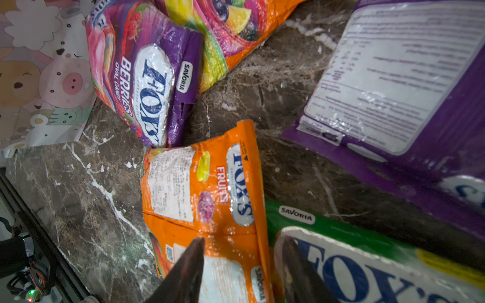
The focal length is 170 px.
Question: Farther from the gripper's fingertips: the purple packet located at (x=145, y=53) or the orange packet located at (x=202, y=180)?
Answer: purple packet

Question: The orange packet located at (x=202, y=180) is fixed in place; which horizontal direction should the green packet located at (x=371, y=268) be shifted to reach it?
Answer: left

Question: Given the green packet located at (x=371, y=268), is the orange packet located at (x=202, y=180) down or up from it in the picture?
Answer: up

